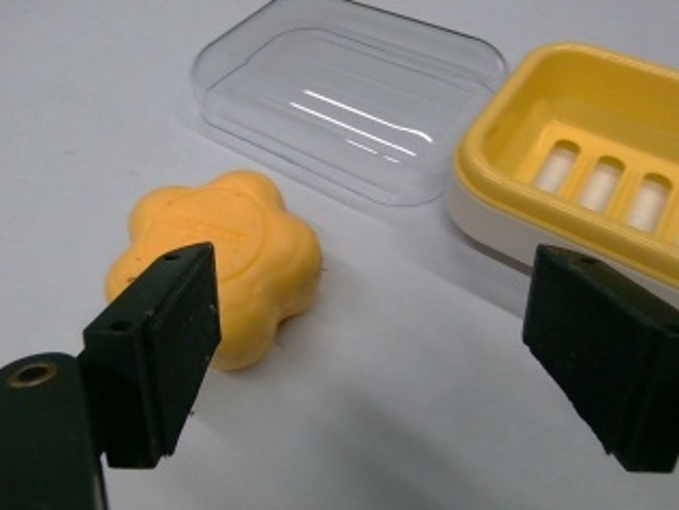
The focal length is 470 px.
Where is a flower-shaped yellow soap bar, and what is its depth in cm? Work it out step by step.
Position in the image: (231, 214)
Opposite edges: (138, 206), (300, 310)
Apparent span = sqrt((300 - 138)^2 + (310 - 206)^2) = 193 px
Real span ≈ 6.2 cm
Depth = focal length * real span / apparent span = 470 * 6.2 / 193 = 15.1 cm
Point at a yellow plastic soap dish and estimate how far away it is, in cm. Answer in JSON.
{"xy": [620, 152], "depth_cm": 18.4}
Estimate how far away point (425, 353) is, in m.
0.150
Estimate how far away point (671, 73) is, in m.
0.170
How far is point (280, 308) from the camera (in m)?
0.139
